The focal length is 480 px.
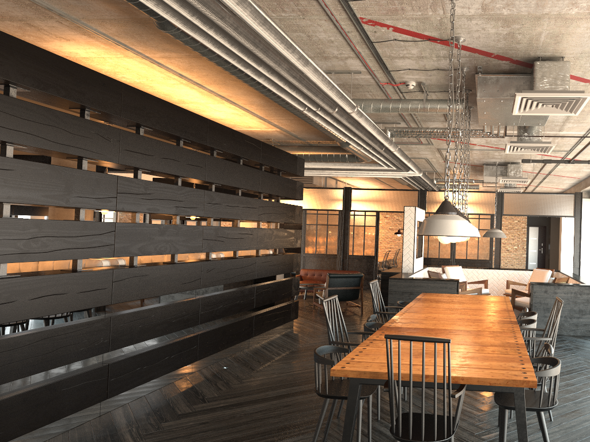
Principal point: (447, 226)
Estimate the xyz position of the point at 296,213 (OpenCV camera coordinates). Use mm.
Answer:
(-2395, -191, 7622)

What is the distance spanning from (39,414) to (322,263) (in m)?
10.3

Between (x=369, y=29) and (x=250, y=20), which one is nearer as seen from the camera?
(x=250, y=20)

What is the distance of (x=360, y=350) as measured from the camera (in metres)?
3.15

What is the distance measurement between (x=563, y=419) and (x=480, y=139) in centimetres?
461

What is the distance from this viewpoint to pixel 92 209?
12.4ft

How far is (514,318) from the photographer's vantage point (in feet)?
15.0

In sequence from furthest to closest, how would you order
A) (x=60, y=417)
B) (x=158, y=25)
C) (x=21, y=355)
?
(x=60, y=417), (x=21, y=355), (x=158, y=25)

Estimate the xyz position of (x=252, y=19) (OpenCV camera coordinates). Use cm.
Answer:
(-107, -113, 261)

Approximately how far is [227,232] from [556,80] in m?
4.06

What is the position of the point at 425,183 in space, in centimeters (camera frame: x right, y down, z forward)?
(-49, -97, 1095)

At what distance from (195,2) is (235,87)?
2994 millimetres

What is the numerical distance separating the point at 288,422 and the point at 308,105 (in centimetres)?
276

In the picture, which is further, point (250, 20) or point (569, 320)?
point (569, 320)

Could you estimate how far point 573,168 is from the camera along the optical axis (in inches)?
409

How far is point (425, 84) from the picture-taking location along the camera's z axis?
4.83 m

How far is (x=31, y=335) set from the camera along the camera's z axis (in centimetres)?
324

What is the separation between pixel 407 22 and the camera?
3483 millimetres

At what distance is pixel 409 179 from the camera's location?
34.6 ft

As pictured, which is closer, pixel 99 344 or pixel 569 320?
pixel 99 344

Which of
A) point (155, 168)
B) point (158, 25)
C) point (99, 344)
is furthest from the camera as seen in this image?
point (155, 168)

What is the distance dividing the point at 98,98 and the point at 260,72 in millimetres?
1295

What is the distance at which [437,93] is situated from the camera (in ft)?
17.0
